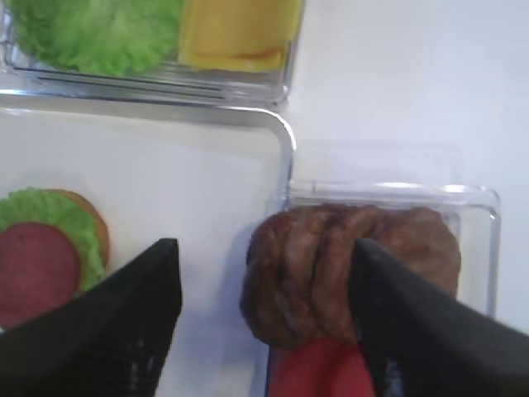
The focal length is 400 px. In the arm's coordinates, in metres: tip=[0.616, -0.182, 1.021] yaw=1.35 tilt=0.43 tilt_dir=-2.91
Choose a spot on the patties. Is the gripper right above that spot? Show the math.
Patties: at (331, 265)
Where the gripper would land: (302, 230)
Gap right in the picture ≈ 0.017 m
Gap up in the picture ≈ -0.020 m
Picture right, in the arm's axes = (cos(yaw), sin(yaw)) = (cos(1.35), sin(1.35)) = (0.219, 0.976)
Picture up, in the arm's axes = (-sin(yaw), cos(yaw)) = (-0.976, 0.219)
Move = gap right × picture right + gap up × picture up = 0.017 × (0.219, 0.976) + (-0.020) × (-0.976, 0.219) = (0.023, 0.012) m
New position = tip + move = (0.616, -0.182) + (0.023, 0.012) = (0.639, -0.170) m
Distance to move = √(0.023² + 0.012²) = 0.026 m
Lined up (within 0.02 m)? 0.026 ≥ 0.02, so no
